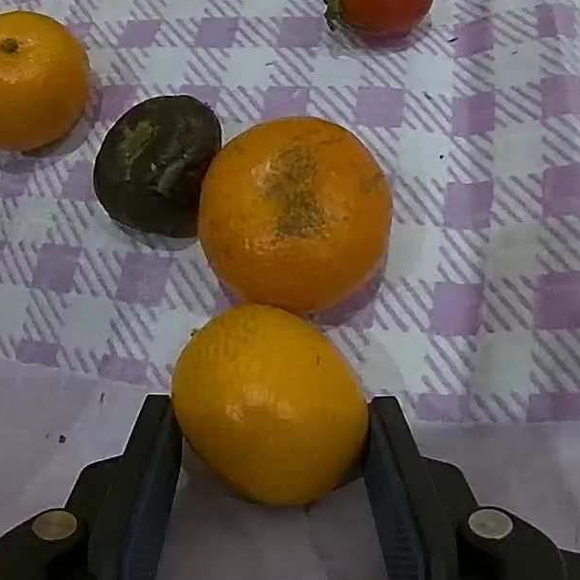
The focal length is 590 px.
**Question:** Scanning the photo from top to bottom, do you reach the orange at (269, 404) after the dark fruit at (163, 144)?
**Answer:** yes

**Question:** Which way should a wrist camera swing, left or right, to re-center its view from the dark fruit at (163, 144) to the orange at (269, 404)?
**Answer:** right

